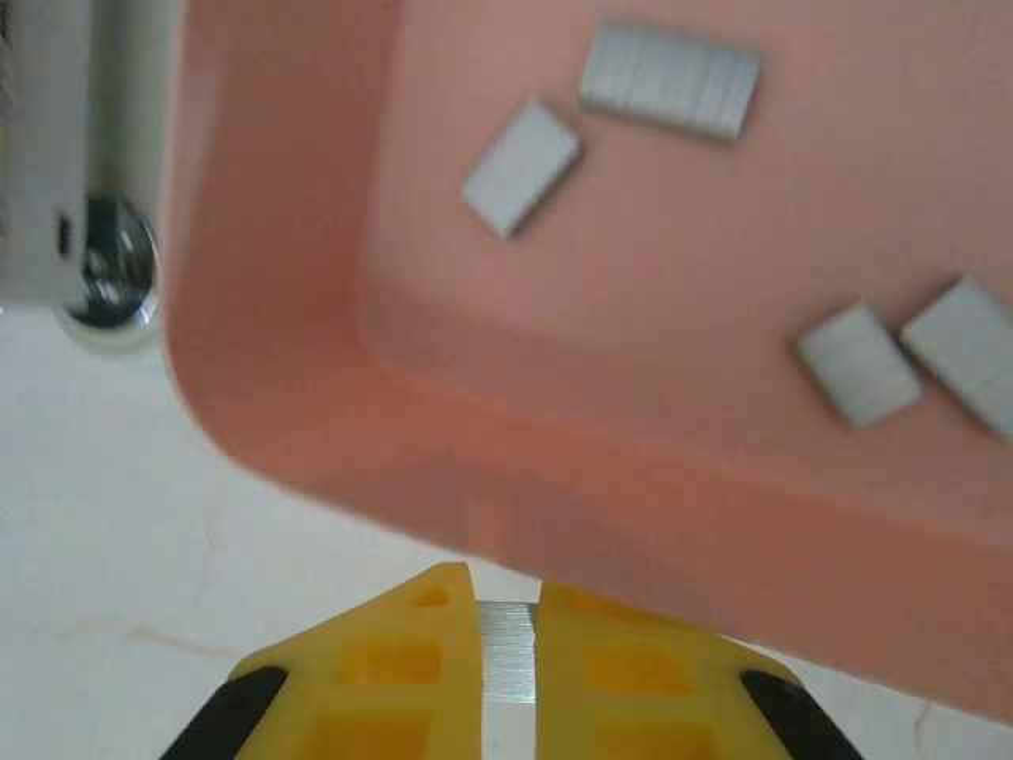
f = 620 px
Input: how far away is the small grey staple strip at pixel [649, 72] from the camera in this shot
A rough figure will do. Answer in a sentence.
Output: The small grey staple strip at pixel [649, 72] has a depth from the camera of 4 inches.
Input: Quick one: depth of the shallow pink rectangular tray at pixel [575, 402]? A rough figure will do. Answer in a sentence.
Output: The depth of the shallow pink rectangular tray at pixel [575, 402] is 5 inches.
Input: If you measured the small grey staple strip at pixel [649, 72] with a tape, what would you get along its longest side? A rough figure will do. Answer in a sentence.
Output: The longest measurement of the small grey staple strip at pixel [649, 72] is around 1 inch.
